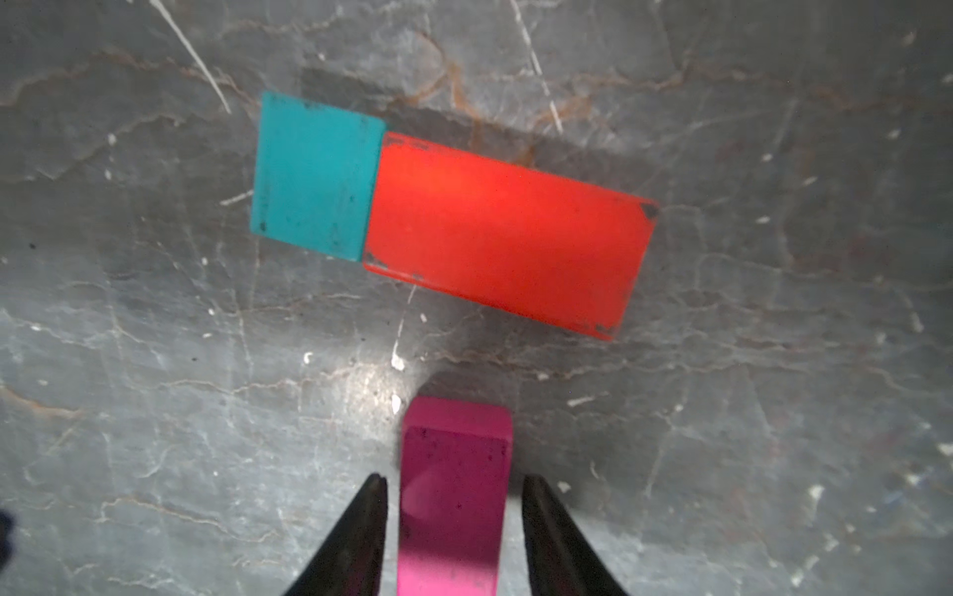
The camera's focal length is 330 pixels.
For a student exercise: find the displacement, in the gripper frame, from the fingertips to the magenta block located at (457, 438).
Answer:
left by 1 millimetre, up by 20 millimetres and back by 2 millimetres
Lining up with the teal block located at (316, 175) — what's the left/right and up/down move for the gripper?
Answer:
left by 33 millimetres and up by 77 millimetres
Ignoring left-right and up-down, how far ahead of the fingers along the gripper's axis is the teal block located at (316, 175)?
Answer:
15 millimetres
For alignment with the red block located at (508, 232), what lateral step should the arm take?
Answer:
right by 10 millimetres
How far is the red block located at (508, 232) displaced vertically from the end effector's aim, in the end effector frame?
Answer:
up by 68 millimetres
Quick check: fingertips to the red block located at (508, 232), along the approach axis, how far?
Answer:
7 millimetres
